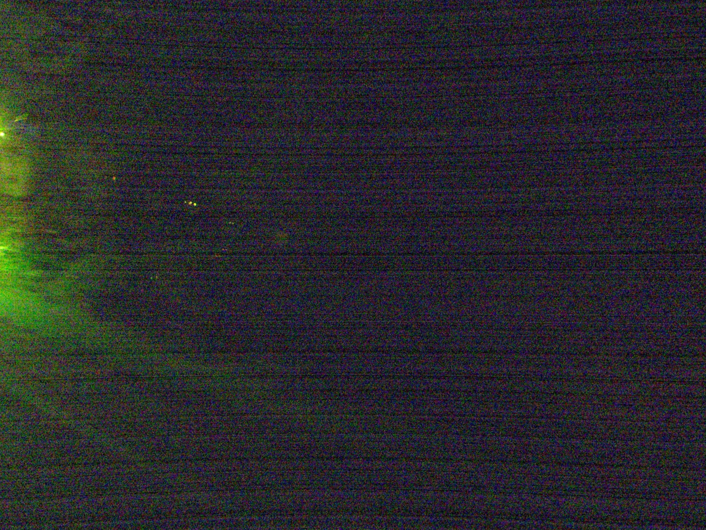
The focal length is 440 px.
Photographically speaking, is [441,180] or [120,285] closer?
[441,180]

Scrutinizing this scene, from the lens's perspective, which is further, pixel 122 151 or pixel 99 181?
pixel 99 181

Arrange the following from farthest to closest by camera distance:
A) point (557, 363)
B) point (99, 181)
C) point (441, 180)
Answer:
point (99, 181), point (441, 180), point (557, 363)

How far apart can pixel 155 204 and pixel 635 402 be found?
8642mm

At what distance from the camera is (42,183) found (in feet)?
39.9

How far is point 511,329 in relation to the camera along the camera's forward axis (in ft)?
16.5

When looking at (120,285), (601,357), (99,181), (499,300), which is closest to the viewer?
(601,357)

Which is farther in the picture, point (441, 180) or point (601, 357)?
point (441, 180)

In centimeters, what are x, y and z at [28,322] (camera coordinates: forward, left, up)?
(714, 556, -95)

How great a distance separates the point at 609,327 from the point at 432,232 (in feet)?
11.2

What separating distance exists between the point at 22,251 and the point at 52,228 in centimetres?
100

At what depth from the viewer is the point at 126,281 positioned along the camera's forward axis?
28.3ft

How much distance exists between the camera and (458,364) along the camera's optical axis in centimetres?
545

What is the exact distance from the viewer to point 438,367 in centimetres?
642

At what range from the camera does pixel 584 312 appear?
4.40m

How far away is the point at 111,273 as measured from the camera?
877 cm

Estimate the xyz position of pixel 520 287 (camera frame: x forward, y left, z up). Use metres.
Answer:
(4.83, -1.81, -0.24)

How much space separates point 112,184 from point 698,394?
11028 mm

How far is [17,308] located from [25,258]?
4775 mm

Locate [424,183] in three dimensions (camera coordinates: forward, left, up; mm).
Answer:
(6645, -1060, 1180)

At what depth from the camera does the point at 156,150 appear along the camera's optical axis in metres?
10.4

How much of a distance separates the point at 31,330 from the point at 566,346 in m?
7.92

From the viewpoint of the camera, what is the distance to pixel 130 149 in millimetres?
10364
